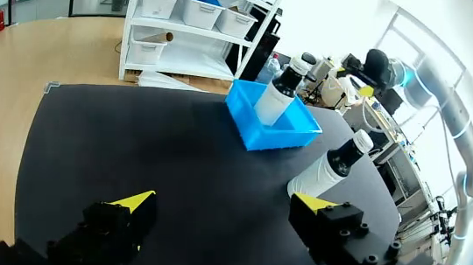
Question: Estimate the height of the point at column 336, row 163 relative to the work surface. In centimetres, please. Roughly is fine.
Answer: 13 centimetres

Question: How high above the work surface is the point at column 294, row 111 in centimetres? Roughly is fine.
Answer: 4 centimetres

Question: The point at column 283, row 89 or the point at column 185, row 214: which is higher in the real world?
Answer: The point at column 283, row 89

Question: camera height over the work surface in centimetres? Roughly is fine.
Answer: 27 centimetres

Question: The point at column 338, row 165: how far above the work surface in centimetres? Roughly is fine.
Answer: 13 centimetres

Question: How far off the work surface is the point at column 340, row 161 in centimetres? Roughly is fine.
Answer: 13 centimetres

